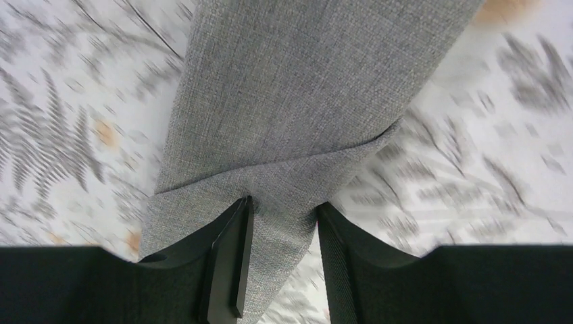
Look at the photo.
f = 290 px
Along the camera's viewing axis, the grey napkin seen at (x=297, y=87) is 0.123 meters out.
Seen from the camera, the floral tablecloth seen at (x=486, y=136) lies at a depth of 0.118 meters.
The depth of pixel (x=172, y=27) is 0.133 meters.
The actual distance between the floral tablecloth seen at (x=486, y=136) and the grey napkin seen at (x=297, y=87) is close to 0.080 meters.
